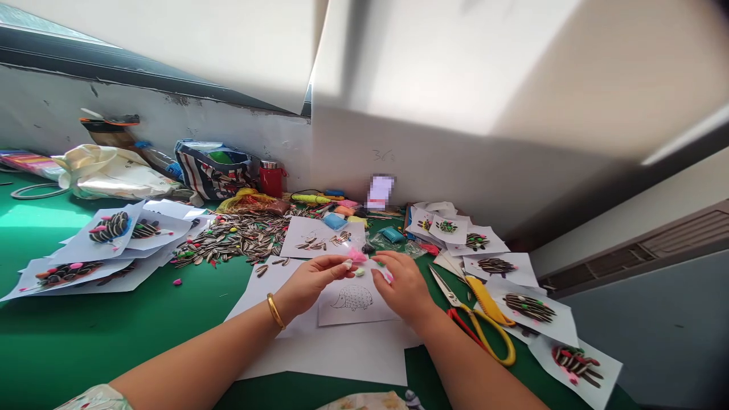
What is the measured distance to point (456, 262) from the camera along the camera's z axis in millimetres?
480

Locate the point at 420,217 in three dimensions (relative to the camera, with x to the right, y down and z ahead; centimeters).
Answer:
(21.4, 4.5, 61.3)

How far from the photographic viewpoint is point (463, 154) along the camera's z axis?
53.8 centimetres

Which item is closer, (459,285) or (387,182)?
(459,285)

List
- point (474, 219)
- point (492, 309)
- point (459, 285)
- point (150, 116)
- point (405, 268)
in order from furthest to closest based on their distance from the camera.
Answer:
point (474, 219) > point (150, 116) > point (459, 285) > point (492, 309) > point (405, 268)

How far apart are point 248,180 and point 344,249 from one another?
42.0 centimetres

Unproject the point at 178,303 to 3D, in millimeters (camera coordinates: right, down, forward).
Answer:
(-308, 219, 313)

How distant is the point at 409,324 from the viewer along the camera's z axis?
0.914 ft

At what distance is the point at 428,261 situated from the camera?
0.479 metres

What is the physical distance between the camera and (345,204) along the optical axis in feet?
2.003

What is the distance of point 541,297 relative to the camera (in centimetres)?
39.6

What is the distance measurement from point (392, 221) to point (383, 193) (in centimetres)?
13.7

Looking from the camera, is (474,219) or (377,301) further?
(474,219)

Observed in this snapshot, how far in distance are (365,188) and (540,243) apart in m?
0.830

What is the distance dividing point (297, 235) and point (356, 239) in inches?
6.07

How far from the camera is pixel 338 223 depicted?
52.1 centimetres

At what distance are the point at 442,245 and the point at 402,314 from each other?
31.0cm

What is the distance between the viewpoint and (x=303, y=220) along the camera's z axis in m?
0.505

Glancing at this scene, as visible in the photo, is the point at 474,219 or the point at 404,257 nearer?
the point at 404,257

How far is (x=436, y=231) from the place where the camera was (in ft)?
1.783

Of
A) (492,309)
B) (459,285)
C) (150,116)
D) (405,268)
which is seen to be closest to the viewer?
(405,268)

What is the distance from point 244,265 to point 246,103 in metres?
0.529

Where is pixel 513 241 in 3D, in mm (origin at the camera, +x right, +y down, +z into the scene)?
(677, 192, 788)
